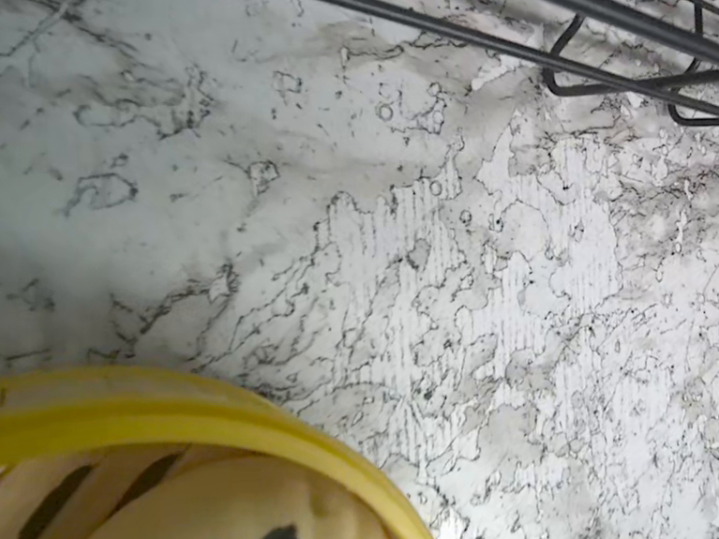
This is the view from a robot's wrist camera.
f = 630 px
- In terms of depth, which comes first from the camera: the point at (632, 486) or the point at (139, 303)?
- The point at (139, 303).
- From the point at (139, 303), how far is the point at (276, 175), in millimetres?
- 49 millimeters.
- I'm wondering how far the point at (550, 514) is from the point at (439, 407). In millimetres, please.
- 69 millimeters.
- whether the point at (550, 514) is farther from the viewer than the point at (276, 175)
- Yes.
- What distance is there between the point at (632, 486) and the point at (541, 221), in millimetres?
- 122 millimeters.
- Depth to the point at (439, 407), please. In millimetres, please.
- 234 millimeters.
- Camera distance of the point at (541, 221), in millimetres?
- 254 millimeters.
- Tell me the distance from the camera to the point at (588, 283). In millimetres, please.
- 263 millimeters.
